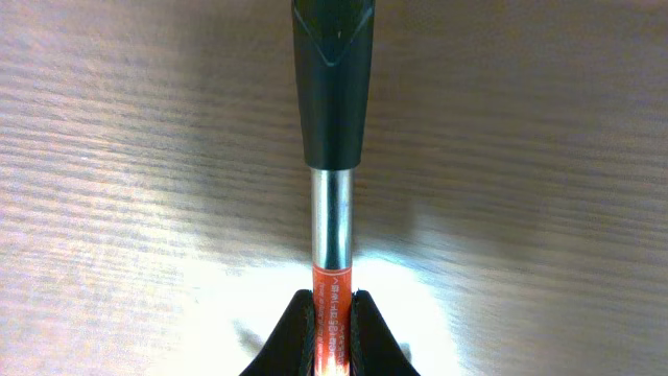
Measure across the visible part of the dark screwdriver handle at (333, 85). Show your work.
Actual size ≈ 1.6 cm
Endpoints: (297, 85), (367, 85)
Size in pixels = 367 - 297 = 70 px
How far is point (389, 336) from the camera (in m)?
0.067
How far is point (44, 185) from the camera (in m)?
0.112
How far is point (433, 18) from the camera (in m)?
0.094
